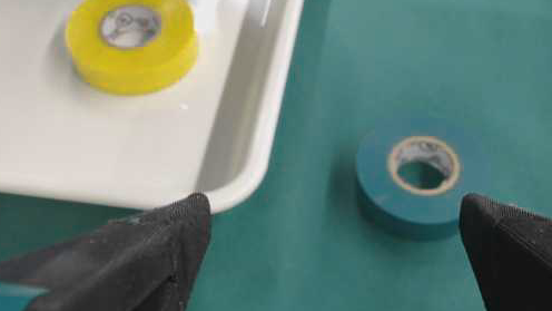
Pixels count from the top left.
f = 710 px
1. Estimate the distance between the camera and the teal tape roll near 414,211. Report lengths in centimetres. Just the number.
36.0
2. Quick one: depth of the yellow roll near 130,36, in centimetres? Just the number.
42.1
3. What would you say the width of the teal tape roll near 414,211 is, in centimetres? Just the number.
6.8
